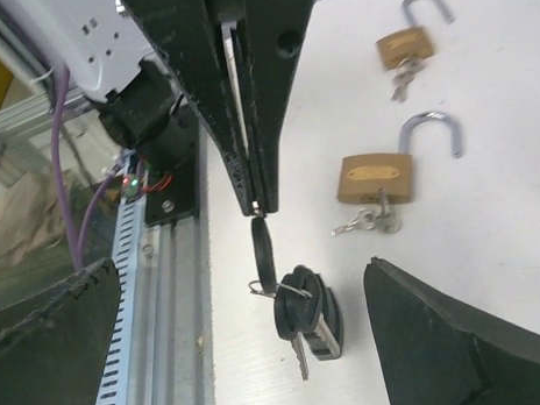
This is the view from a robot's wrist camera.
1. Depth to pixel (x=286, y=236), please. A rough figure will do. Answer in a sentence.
Pixel (x=286, y=236) sits about 45 cm away.
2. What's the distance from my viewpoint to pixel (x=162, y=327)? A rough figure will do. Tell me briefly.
About 44 cm.
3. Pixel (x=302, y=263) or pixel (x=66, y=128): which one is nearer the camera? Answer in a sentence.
Pixel (x=302, y=263) is closer.
